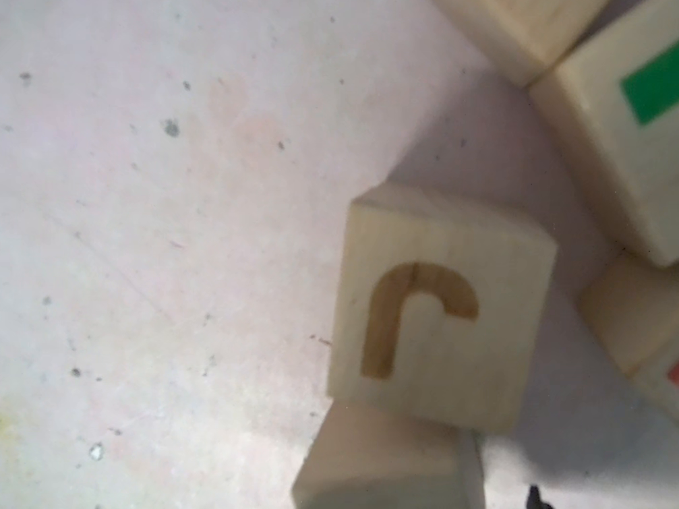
The distance from the camera to the surface at <230, 296> is 10.6 cm.
Seen from the camera, the surface at <329, 298> lies at a depth of 10.0 cm.
The depth at the surface at <373, 304> is 6.7 cm.
The estimated depth of the surface at <128, 10> from the camera is 9.7 cm.
The distance between the lens and the surface at <134, 363> is 11.7 cm.
